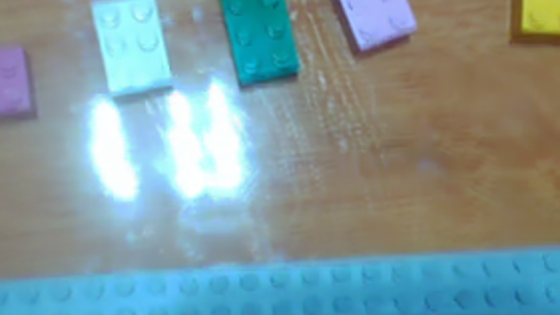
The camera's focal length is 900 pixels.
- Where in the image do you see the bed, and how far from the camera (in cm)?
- not in frame
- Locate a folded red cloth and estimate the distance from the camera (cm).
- not in view
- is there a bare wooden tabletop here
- yes
